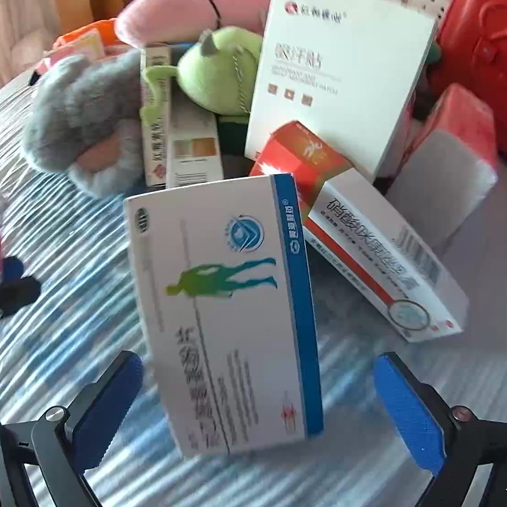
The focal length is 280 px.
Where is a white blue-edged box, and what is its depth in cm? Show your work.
Pixel: (219, 255)
Opposite edges: (145, 330), (312, 302)
Apparent size = √((312 - 145)² + (330 - 302)²) = 169 px
Actual size ≈ 6.1 cm
Depth = focal length × actual size / apparent size = 280 × 6.1 / 169 = 10.1 cm
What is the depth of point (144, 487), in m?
0.102
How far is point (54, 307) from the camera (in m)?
0.141
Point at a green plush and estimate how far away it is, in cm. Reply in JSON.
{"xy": [217, 73], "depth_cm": 12.2}
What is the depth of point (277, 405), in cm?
10.0
